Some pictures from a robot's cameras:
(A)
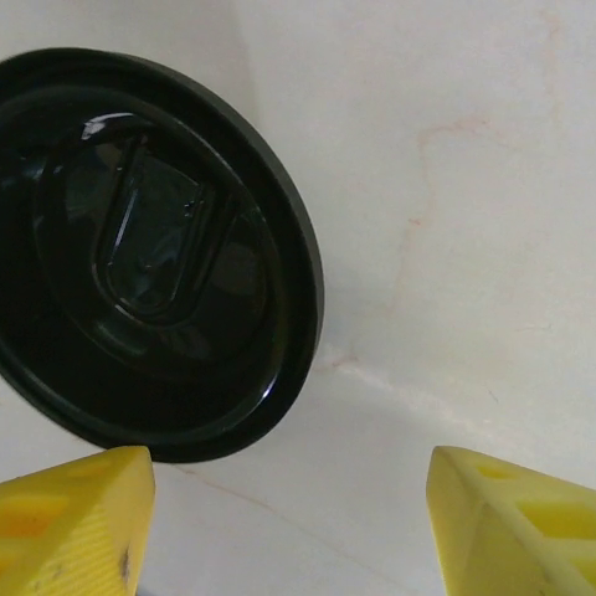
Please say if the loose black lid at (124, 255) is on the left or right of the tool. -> Left
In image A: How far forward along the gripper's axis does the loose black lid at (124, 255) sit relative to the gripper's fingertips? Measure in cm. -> ~4.1 centimeters
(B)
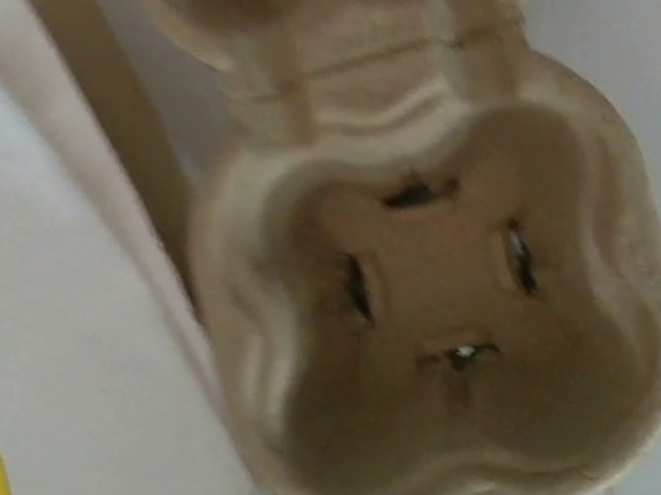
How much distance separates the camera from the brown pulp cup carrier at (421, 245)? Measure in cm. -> ~21.2 centimeters
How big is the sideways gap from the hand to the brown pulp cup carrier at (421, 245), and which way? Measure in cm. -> 1.5 centimeters right
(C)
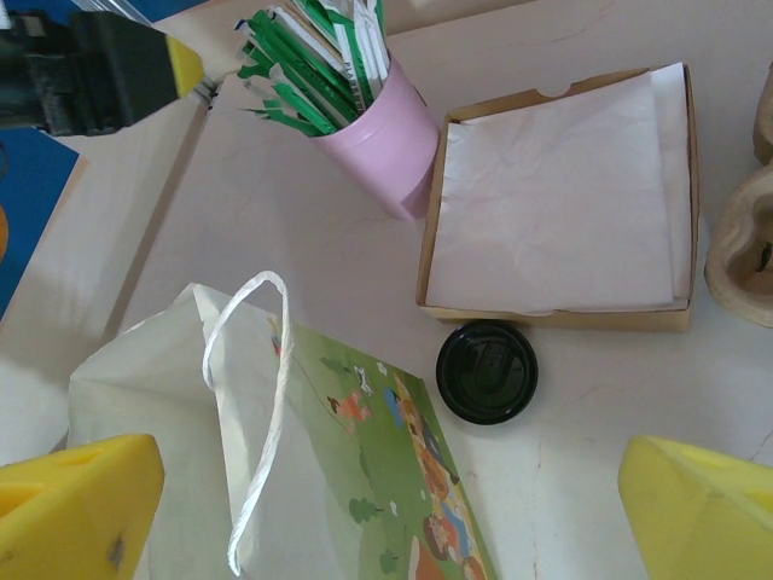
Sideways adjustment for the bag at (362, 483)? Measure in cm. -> 1.5 centimeters left
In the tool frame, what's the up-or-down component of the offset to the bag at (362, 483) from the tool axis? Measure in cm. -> 14.7 centimeters down
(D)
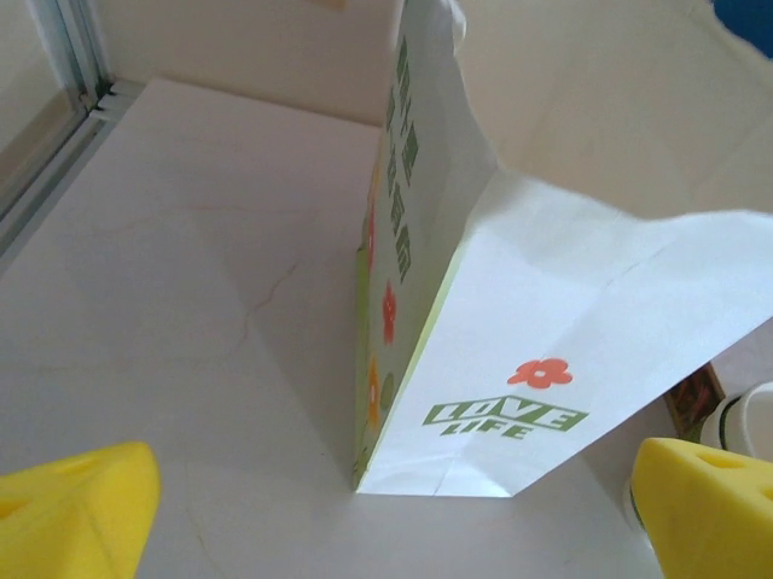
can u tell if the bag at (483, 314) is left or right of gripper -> Right
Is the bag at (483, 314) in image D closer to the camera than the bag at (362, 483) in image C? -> Yes
